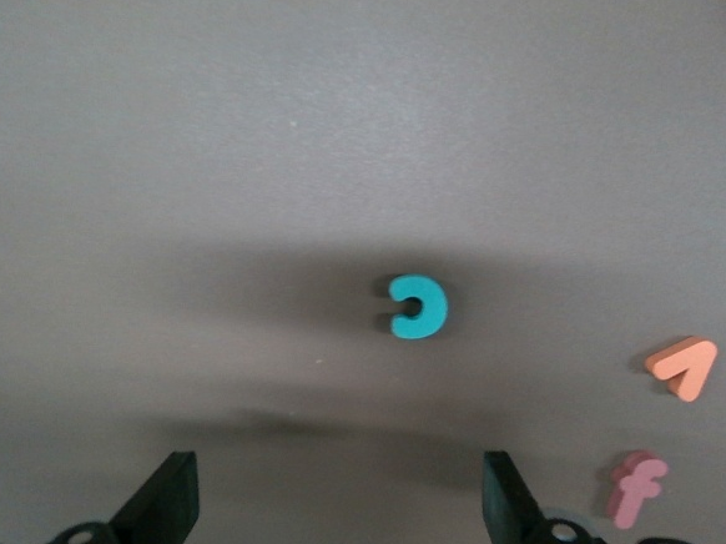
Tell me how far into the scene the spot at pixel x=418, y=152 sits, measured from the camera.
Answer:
roughly 7.2 inches
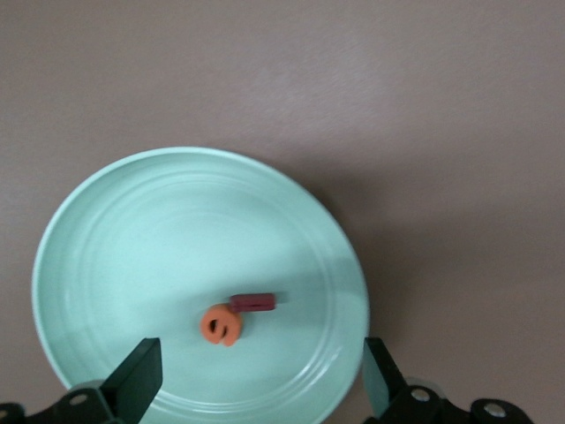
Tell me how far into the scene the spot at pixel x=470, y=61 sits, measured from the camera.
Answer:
roughly 7.2 inches
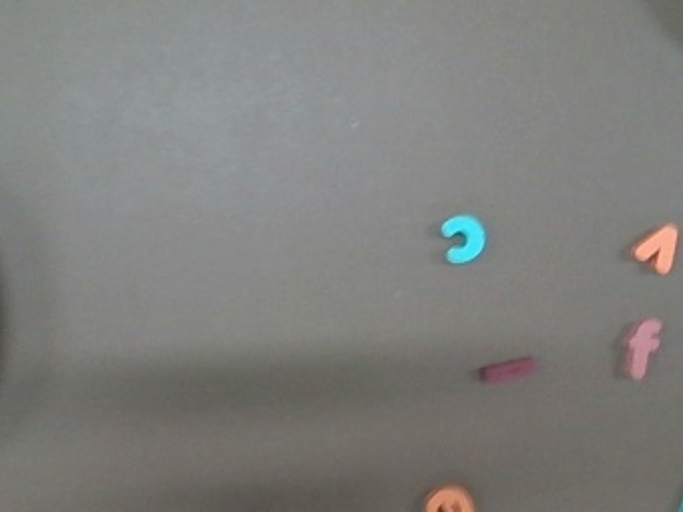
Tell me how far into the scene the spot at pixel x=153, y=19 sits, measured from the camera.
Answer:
roughly 15.9 inches
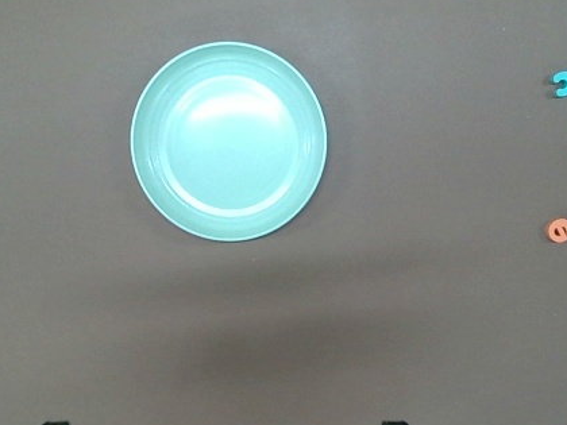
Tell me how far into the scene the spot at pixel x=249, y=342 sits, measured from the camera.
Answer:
roughly 22.5 inches
